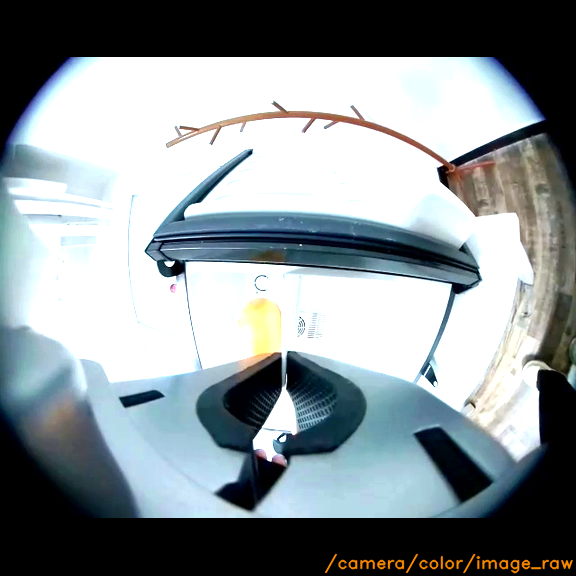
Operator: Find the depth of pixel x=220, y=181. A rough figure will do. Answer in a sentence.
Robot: I'd say 184 mm.
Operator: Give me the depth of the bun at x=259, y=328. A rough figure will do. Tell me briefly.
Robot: Estimated at 129 mm.
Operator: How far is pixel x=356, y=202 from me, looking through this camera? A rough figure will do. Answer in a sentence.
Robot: That's 137 mm.
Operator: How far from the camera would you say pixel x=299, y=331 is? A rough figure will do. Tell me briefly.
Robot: 404 mm or so.
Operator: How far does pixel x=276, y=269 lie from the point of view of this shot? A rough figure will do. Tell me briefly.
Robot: Maybe 151 mm.
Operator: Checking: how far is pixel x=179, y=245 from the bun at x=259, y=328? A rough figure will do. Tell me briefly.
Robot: Close to 117 mm.
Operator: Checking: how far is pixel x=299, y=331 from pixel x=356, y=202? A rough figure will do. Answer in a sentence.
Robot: It's about 364 mm.
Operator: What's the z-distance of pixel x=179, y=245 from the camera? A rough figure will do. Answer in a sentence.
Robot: That's 114 mm.
